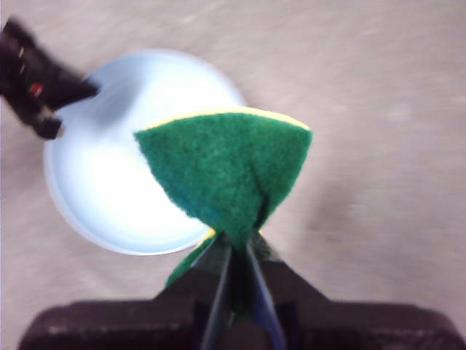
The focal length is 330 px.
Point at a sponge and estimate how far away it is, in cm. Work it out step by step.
Location: (227, 165)
Opposite edges: (174, 118), (284, 196)
Size in pixels = √((284 - 174)² + (196 - 118)²) = 135 px
True size ≈ 5.3 cm
Depth = focal length × true size / size in pixels = 330 × 5.3 / 135 = 13.0 cm
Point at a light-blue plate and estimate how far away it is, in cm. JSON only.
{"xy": [105, 191], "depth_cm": 36.0}
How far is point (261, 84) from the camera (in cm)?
42.6
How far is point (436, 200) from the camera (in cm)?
35.7
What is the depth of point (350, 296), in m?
0.32
